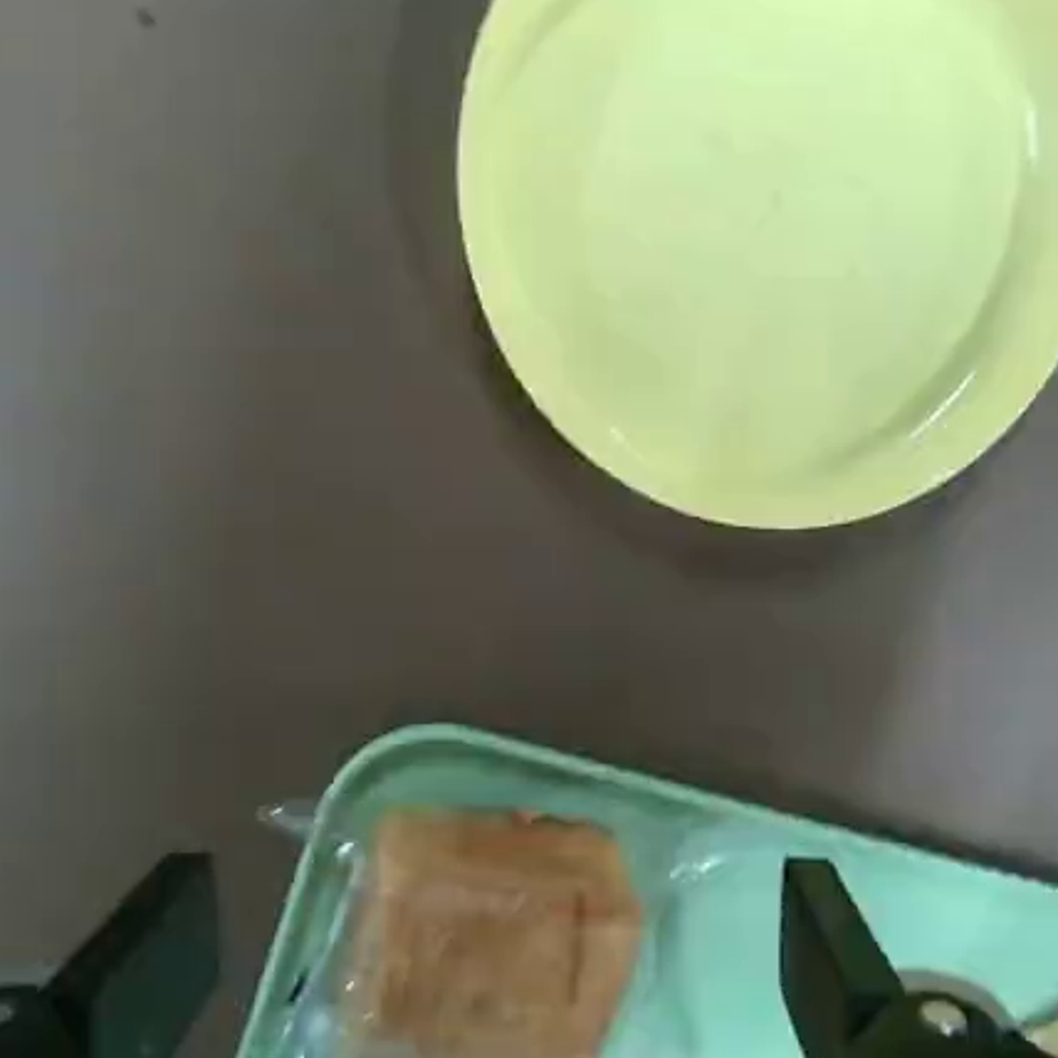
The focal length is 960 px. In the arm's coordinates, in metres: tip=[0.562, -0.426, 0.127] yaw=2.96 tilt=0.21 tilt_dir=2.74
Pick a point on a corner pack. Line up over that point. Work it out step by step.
Corner pack: at (488, 955)
Where the gripper would land: (446, 661)
Gap right in the picture ≈ 0.005 m
Gap up in the picture ≈ -0.066 m
Picture right, in the arm's axes = (cos(yaw), sin(yaw)) = (cos(2.96), sin(2.96)) = (-0.984, 0.181)
Picture up, in the arm's axes = (-sin(yaw), cos(yaw)) = (-0.181, -0.984)
Move = gap right * picture right + gap up * picture up = 0.005 * (-0.984, 0.181) + (-0.066) * (-0.181, -0.984) = (0.007, 0.066) m
New position = tip + move = (0.562, -0.426) + (0.007, 0.066) = (0.569, -0.360) m
Length of the move = sqrt(0.007^2 + 0.066^2) = 0.066 m
Lined up already (within 0.02 m)? 0.066 >= 0.02, so no
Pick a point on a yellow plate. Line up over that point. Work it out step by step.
Yellow plate: at (784, 213)
Where the gripper would land: (446, 661)
Gap right in the picture ≈ 0.097 m
Gap up in the picture ≈ 0.126 m
Picture right, in the arm's axes = (cos(yaw), sin(yaw)) = (cos(2.96), sin(2.96)) = (-0.984, 0.181)
Picture up, in the arm's axes = (-sin(yaw), cos(yaw)) = (-0.181, -0.984)
Move = gap right * picture right + gap up * picture up = 0.097 * (-0.984, 0.181) + 0.126 * (-0.181, -0.984) = (-0.118, -0.106) m
New position = tip + move = (0.562, -0.426) + (-0.118, -0.106) = (0.444, -0.532) m
Length of the move = sqrt((-0.118)^2 + (-0.106)^2) = 0.159 m
Lined up already (within 0.02 m)? 0.159 >= 0.02, so no
